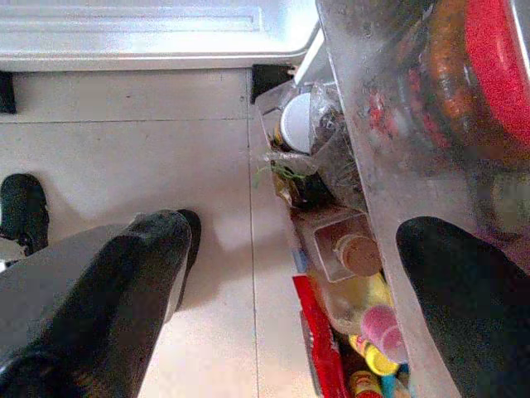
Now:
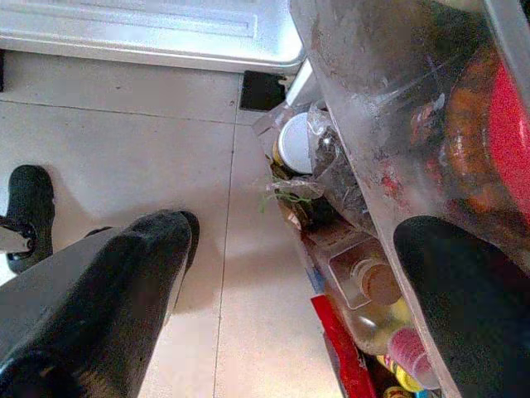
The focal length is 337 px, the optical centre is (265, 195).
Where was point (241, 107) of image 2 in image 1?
[251, 101]
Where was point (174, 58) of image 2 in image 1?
[181, 60]
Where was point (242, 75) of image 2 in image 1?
[250, 69]
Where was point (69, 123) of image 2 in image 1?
[85, 137]
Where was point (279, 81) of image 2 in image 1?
[288, 71]
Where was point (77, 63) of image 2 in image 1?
[86, 77]
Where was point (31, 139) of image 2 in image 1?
[49, 157]
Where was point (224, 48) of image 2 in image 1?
[231, 44]
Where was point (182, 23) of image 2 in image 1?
[187, 24]
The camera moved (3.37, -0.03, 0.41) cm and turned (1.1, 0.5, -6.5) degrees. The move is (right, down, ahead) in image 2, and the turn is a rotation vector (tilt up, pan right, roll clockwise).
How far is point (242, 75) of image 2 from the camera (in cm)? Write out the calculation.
Same point in image 1: (250, 69)
Lens distortion: small
Corrected for the turn = (250, 69) rotated by (-1.1, -0.5, 6.5) degrees = (261, 75)
Disparity in x = 261 - 242 = 19 px
Pixels from centre = 261 - 265 = -4 px
Depth = (focal length * move right - pixels from centre * move ahead) / disparity = (337 * 3.37 - (-4) * 0.41) / 19 = (1135.69 - (-1.64)) / 19 = 1137.33 / 19 = 59.9 cm
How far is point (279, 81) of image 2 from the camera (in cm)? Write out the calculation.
Same point in image 1: (288, 71)
Lens distortion: small
Corrected for the turn = (288, 71) rotated by (-1.1, -0.5, 6.5) degrees = (298, 82)
Disparity in x = 298 - 279 = 19 px
Pixels from centre = 298 - 265 = 33 px
Depth = (focal length * move right - pixels from centre * move ahead) / disparity = (337 * 3.37 - 33 * 0.41) / 19 = (1135.69 - 13.53) / 19 = 1122.16 / 19 = 59.1 cm
